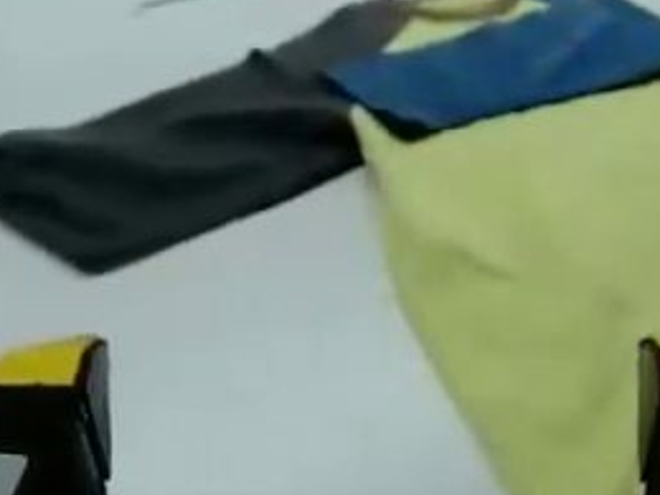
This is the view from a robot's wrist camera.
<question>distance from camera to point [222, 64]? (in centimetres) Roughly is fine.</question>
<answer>about 36 centimetres</answer>
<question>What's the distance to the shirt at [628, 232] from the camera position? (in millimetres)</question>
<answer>about 237 millimetres</answer>
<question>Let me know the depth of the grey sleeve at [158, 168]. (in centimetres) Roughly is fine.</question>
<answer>about 27 centimetres</answer>
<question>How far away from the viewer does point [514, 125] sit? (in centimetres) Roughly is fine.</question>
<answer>about 30 centimetres</answer>
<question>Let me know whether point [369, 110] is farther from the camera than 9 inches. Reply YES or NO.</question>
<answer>YES</answer>
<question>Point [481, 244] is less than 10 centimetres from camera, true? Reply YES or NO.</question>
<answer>NO</answer>
